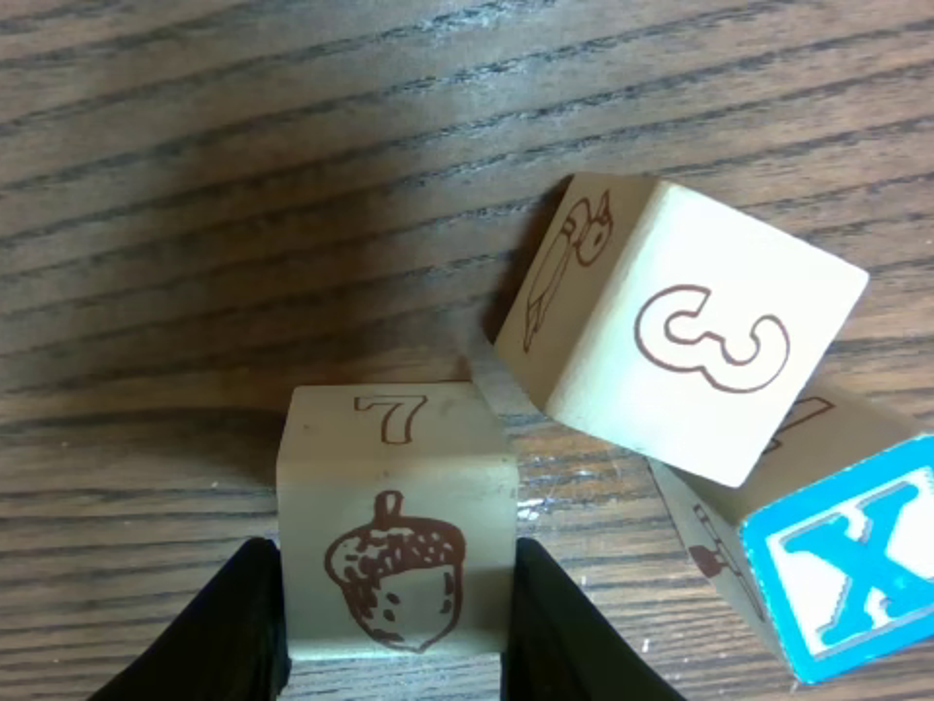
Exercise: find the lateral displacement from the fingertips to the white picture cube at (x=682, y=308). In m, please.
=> Right: 0.036 meters
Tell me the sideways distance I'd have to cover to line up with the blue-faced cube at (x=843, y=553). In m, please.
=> Right: 0.063 meters
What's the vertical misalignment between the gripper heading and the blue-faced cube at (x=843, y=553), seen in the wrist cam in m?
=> Up: 0.011 meters
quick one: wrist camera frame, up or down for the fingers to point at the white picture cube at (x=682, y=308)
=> Up
